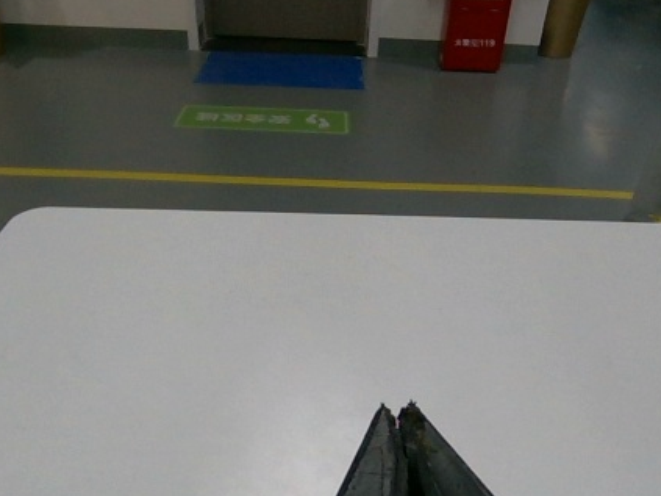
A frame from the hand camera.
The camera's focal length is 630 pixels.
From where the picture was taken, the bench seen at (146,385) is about 42.2 centimeters away.
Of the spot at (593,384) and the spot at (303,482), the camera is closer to the spot at (303,482).
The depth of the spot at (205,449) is 37.3 centimeters.
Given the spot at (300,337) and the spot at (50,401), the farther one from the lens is the spot at (300,337).
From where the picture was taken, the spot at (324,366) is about 44.7 centimeters away.
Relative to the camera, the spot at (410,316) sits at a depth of 50.7 centimeters.
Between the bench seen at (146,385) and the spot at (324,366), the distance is 12.5 centimeters.
